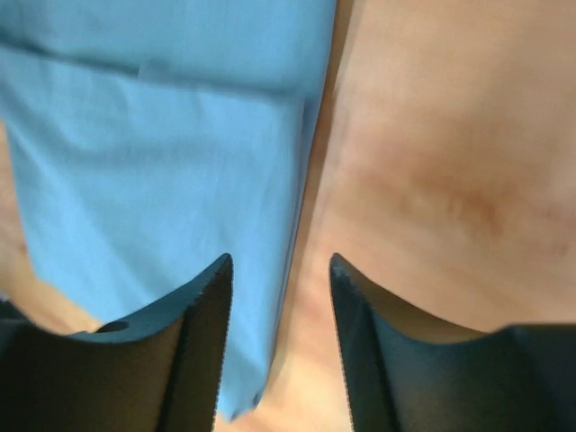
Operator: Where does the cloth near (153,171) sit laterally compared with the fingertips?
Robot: Left by 7.9cm
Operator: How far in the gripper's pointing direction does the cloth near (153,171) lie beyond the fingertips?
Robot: 7.7cm
